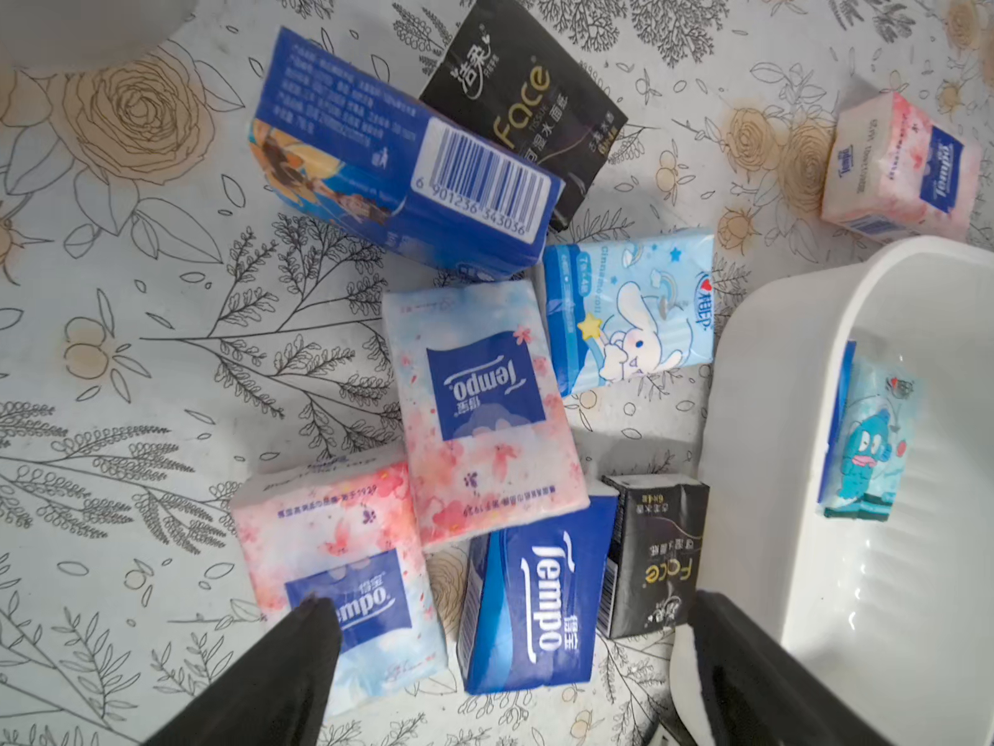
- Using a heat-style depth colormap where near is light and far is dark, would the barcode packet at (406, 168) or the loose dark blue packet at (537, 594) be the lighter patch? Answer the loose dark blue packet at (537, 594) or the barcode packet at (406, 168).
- the barcode packet
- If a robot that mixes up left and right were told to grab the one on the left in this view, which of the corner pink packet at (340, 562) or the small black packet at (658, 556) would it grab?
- the small black packet
